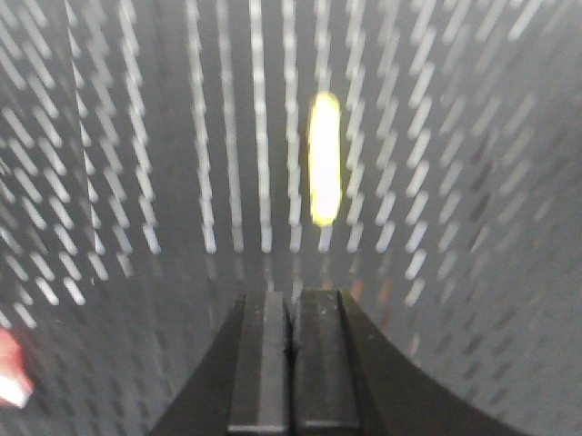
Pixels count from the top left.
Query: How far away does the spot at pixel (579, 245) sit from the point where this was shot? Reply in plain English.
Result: It's roughly 23.8 cm from the lens.
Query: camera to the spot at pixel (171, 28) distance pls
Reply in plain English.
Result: 22.9 cm or so.
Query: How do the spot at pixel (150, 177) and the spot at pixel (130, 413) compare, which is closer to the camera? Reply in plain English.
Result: The closer one is the spot at pixel (150, 177).
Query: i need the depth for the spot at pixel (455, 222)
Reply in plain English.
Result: Approximately 23.8 cm.
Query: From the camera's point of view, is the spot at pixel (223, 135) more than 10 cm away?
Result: yep
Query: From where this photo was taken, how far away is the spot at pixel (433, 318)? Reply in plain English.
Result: Approximately 25.2 cm.
